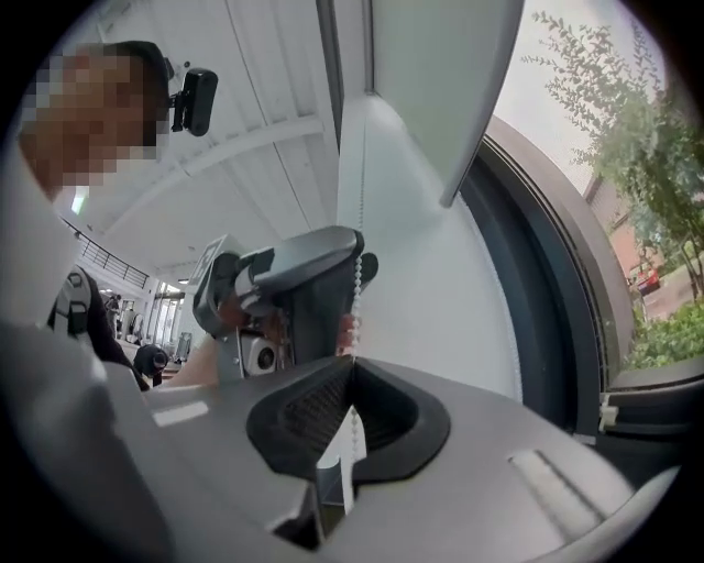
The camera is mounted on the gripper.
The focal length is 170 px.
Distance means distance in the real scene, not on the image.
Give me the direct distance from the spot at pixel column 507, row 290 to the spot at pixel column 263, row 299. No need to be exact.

Approx. 28cm

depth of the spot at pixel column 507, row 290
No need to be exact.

Approx. 18cm

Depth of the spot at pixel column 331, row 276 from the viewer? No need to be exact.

Approx. 12cm

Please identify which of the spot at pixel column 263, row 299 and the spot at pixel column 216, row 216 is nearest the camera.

The spot at pixel column 263, row 299

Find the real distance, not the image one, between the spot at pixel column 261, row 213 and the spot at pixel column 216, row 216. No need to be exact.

Approx. 74cm

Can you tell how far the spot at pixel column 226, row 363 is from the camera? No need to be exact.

Approx. 10cm

